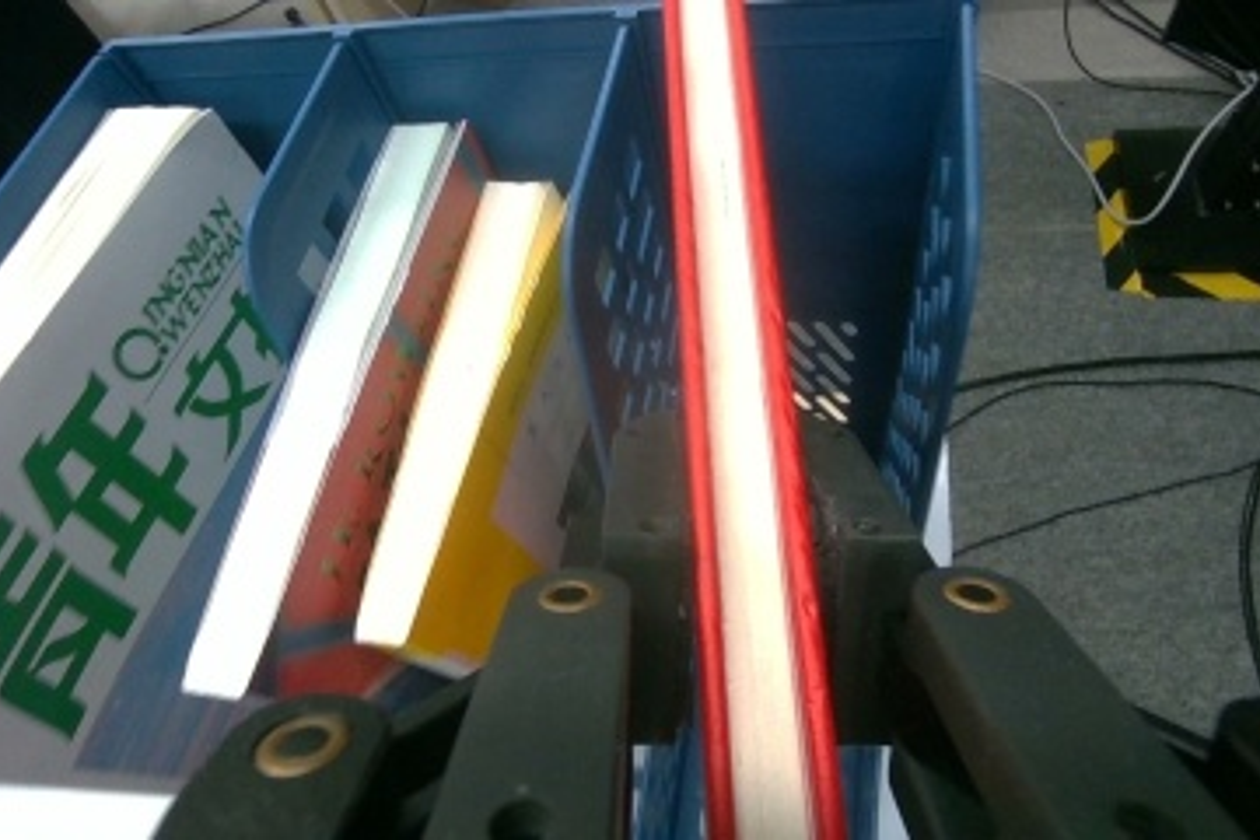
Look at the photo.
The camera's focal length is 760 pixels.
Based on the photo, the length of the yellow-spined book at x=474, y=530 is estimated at 5.6in.
